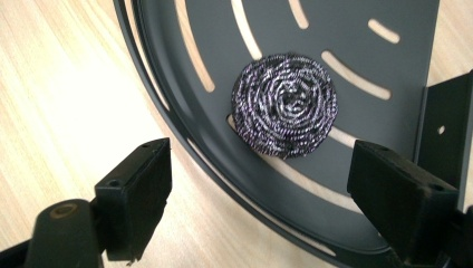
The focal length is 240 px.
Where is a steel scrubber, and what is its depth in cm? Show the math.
Position in the image: (285, 104)
Endpoints: (271, 55), (297, 157)
Apparent size = sqrt((297 - 271)^2 + (157 - 55)^2) = 105 px
Real size ≈ 6.0 cm
Depth = focal length * real size / apparent size = 240 * 6.0 / 105 = 13.7 cm
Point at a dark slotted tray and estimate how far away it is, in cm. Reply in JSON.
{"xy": [389, 72], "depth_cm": 17.1}
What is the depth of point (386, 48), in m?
0.171
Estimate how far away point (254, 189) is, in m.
0.168
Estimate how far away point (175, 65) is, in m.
0.172
